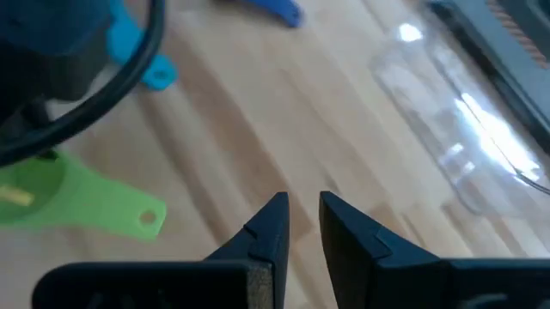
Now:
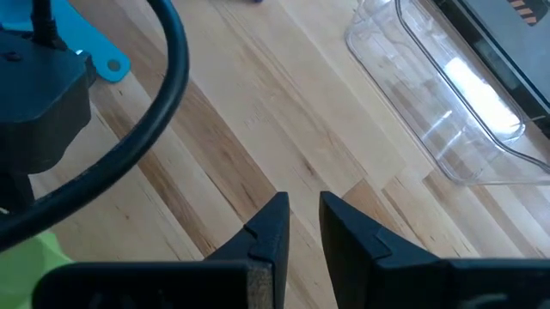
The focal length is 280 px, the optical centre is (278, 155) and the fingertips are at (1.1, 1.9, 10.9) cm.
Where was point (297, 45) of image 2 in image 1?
[329, 71]
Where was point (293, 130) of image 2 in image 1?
[322, 150]
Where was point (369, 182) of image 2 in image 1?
[390, 205]
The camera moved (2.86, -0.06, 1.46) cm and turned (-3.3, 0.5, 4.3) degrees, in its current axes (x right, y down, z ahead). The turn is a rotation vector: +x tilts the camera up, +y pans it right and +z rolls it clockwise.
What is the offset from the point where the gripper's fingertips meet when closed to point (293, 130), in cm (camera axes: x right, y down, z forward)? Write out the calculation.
Match in image 1: (322, 150)
Lens distortion: small
With the camera's turn undone = (322, 150) rotated by (3.3, -0.5, -4.3) degrees = (319, 131)
Disparity in x = 319 - 293 = 26 px
Pixels from centre = 319 - 278 = 41 px
Depth = (focal length · move right - pixels from centre · move ahead) / disparity = (280 · 2.86 - 41 · 1.46) / 26 = (800.8 - 59.86) / 26 = 740.94 / 26 = 28.5 cm
Right of the camera = (x - centre x) · depth / focal length = (293 - 278) · 28.5 / 280 = 1.5 cm
Down from the camera = (y - centre y) · depth / focal length = (130 - 155) · 28.5 / 280 = -2.5 cm
Offset = (right, down, depth) - fingertips = (1.5, -2.5, 28.5) - (1.1, 1.9, 10.9) = (0.4, -4.4, 17.6) cm
Between the fingers? no
